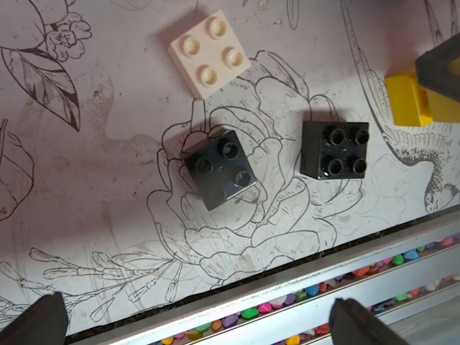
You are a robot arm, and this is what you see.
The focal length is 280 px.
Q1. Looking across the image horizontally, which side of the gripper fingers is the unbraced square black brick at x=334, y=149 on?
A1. right

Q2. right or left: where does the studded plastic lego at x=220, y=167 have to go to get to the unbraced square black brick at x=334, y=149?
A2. right

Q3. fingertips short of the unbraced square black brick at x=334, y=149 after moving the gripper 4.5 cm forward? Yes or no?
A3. yes

